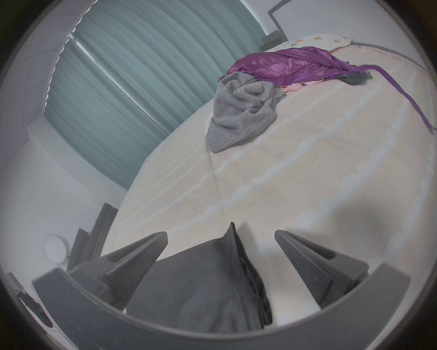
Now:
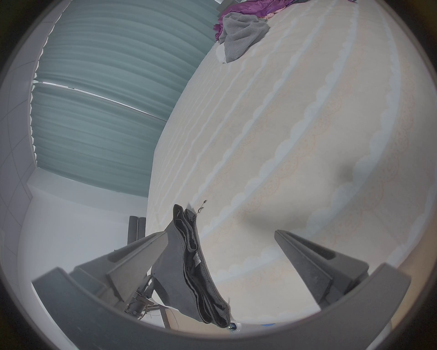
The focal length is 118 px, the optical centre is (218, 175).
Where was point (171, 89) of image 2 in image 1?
[183, 105]
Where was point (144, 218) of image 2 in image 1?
[118, 210]
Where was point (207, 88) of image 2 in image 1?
[184, 156]
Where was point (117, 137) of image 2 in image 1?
[120, 128]
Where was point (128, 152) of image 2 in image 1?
[124, 145]
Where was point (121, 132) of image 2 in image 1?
[124, 125]
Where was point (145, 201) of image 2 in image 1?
[125, 194]
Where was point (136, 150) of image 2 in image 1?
[132, 147]
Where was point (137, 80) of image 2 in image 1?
[155, 84]
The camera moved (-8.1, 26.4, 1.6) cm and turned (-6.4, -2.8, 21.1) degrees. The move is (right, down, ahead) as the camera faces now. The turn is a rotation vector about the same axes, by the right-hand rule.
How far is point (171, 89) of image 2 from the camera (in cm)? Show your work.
Match in image 1: (183, 105)
Lens distortion: too large to triangulate
Estimated depth ≈ 117.7 cm
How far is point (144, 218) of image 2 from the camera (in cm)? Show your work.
Match in image 1: (118, 210)
Lens distortion: too large to triangulate
Estimated depth ≈ 190.1 cm
